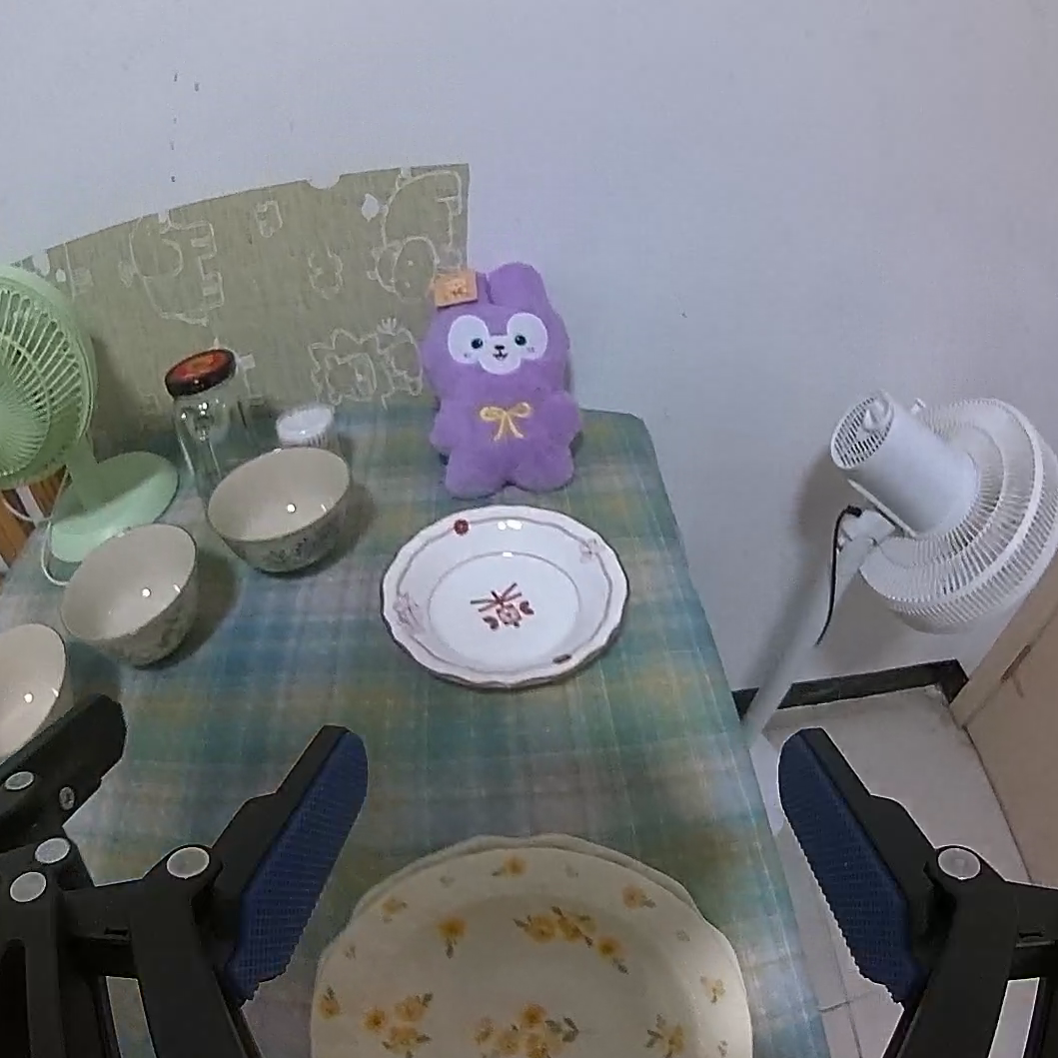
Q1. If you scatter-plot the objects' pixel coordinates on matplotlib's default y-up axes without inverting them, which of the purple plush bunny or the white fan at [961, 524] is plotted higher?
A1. The white fan.

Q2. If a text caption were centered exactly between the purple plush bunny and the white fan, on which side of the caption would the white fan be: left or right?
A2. Right.

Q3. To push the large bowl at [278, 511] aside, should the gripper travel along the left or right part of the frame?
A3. Left.

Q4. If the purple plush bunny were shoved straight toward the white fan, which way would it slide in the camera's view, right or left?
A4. Right.

